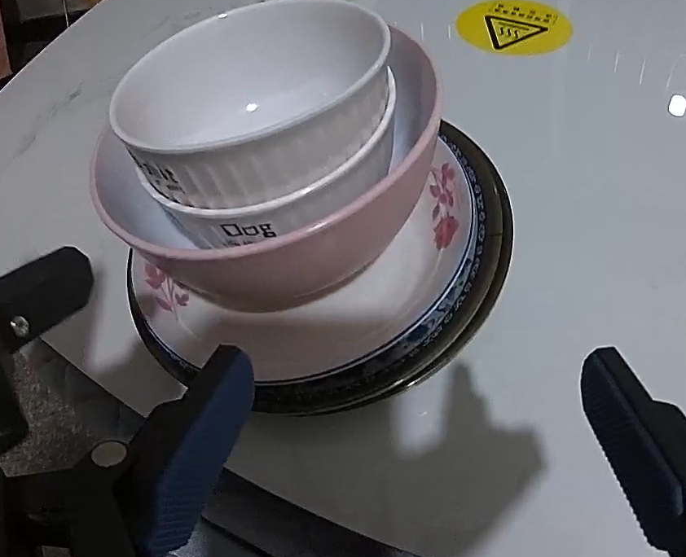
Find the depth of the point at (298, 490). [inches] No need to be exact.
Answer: 8 inches
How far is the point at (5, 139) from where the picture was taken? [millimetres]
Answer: 435 millimetres
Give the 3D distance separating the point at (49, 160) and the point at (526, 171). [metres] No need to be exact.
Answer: 0.39 metres
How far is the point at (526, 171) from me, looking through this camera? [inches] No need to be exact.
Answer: 11 inches
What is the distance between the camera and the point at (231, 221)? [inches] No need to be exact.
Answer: 7 inches
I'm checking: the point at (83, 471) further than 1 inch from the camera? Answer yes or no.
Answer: Yes
